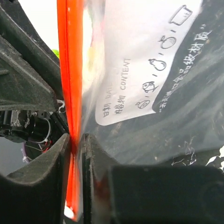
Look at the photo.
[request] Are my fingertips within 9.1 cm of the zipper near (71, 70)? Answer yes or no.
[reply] Yes
